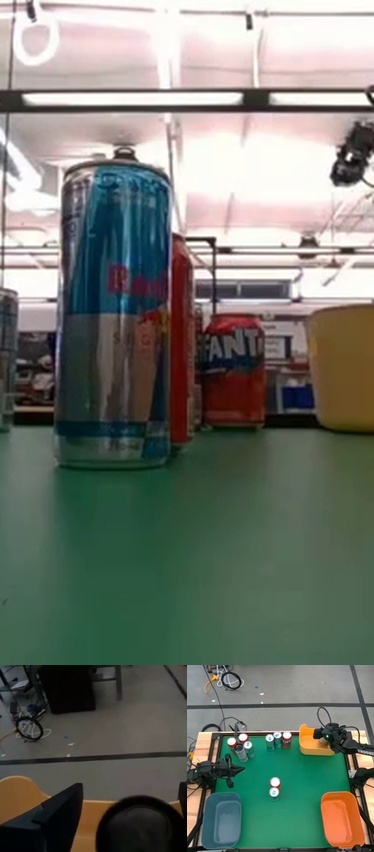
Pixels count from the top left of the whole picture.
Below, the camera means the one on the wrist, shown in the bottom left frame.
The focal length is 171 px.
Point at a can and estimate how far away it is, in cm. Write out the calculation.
Pixel: (134, 826)
Edges: (99, 823), (183, 823)
Apparent size = 183 − 99 = 84 px
Real size ≈ 5.0 cm
Depth = focal length × real size ÷ apparent size = 171 × 5.0 ÷ 84 = 10.2 cm
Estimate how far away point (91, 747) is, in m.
1.761
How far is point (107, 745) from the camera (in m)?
1.760
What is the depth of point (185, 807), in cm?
9.6
